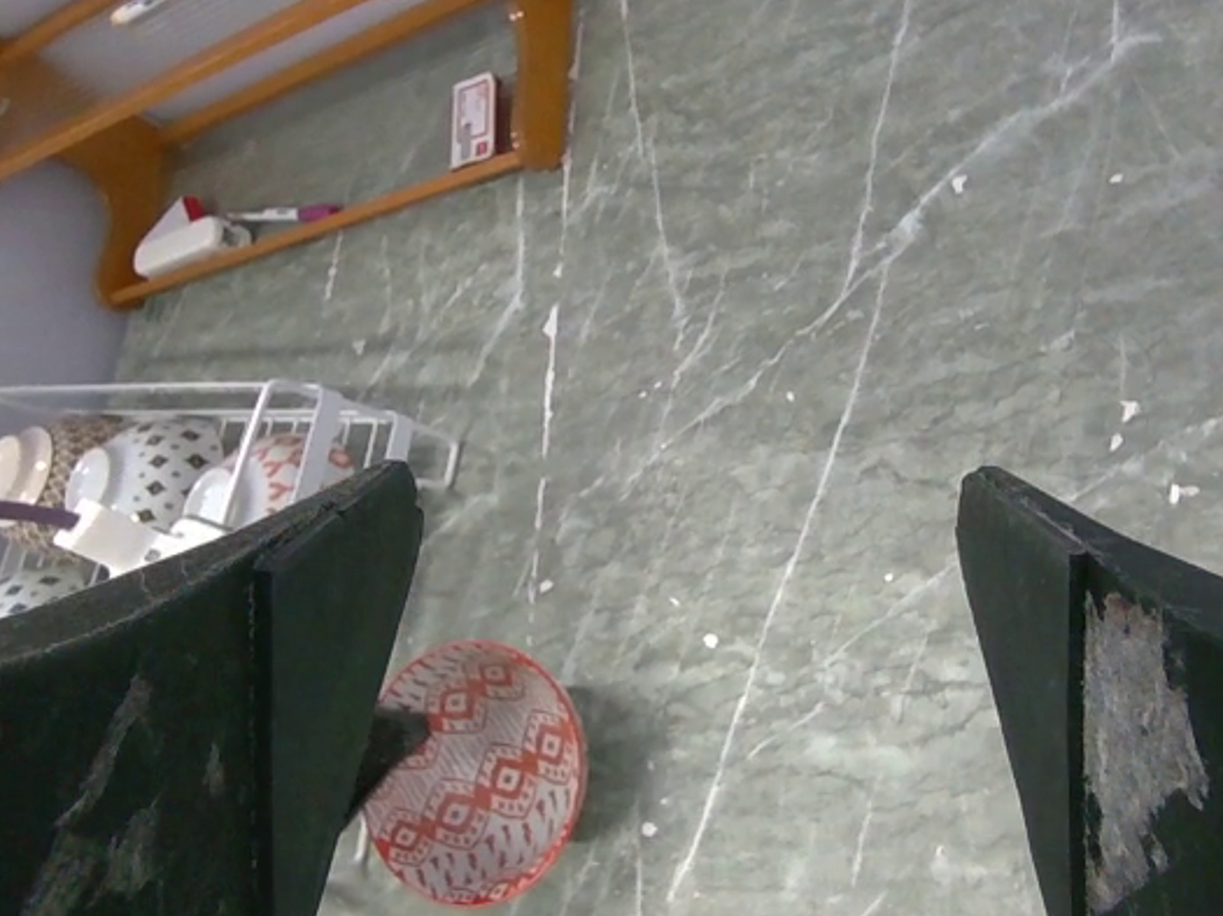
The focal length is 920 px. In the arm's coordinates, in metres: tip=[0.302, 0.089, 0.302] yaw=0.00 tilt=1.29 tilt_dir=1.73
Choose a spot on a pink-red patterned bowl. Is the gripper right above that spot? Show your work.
Pink-red patterned bowl: pixel (474, 819)
Spot straight below the gripper: (1047, 630)
Offset right in the picture ~ -0.272 m
Offset up in the picture ~ -0.082 m
Picture right, in the arm's axes = (cos(yaw), sin(yaw)) = (cos(0.00), sin(0.00)) = (1.000, 0.000)
Picture up, in the arm's axes = (-sin(yaw), cos(yaw)) = (0.000, 1.000)
Move = offset right * picture right + offset up * picture up = -0.272 * (1.000, 0.000) + (-0.082) * (0.000, 1.000) = (-0.272, -0.082) m
Goal = tip + move = (0.302, 0.089) + (-0.272, -0.082) = (0.030, 0.007) m
Distance to move = sqrt((-0.272)**2 + (-0.082)**2) = 0.284 m
Lined up (within 0.02 m)? 0.284 >= 0.02, so no
